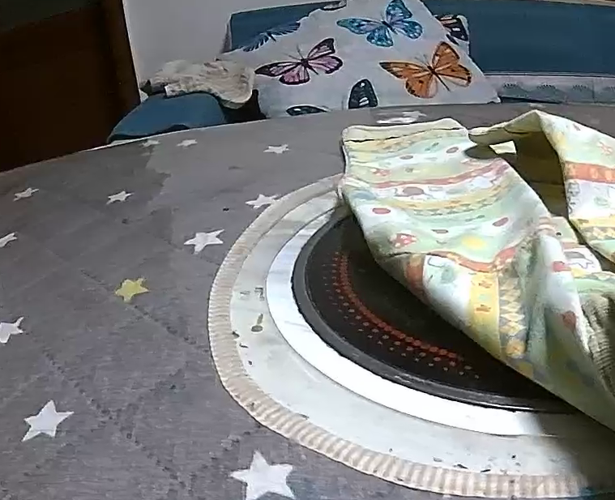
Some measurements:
[request] Say the depth of the round black hotplate @ [374, 329].
[reply] 0.27 m
[request] I need to know which is nearer the camera, the surface at [185, 395] or the butterfly pillow @ [368, 61].
[reply] The surface at [185, 395]
[request] I'm trying to figure out if the surface at [232, 77] or the surface at [76, 181] is closer to the camera. Which?
[reply] The surface at [76, 181]
[request] How distant is the butterfly pillow @ [368, 61] from the round black hotplate @ [374, 329]?
[reply] 1.41 m
[request] Depth of the surface at [241, 482] from the viewer?
[reply] 0.19 m
[request] Roughly how far is the surface at [185, 395] from the surface at [76, 181] in the actual scene?
[reply] 0.37 m
